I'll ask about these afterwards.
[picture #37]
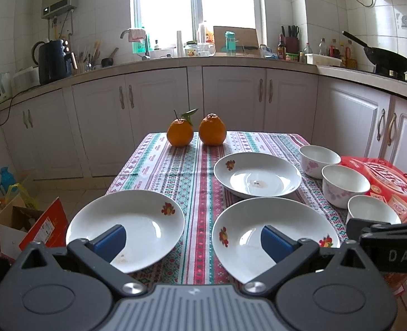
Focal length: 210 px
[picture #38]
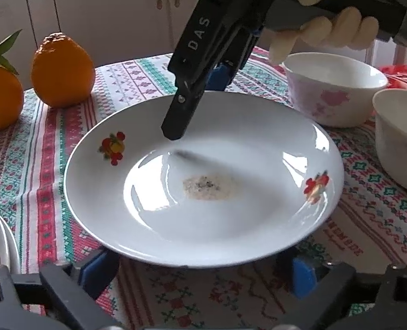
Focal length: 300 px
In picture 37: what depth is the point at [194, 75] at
Approximately 111.0 centimetres.
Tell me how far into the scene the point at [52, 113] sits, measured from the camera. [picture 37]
Somewhere near 111.8 centimetres.
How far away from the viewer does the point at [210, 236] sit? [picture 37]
About 29.6 centimetres.
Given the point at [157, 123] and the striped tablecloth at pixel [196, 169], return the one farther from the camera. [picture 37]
I'd go with the point at [157, 123].
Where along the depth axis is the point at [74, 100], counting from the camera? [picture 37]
110.4 centimetres or so.
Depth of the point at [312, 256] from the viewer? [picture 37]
7.8 centimetres or so.
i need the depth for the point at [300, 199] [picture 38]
Somewhere near 17.4 centimetres.
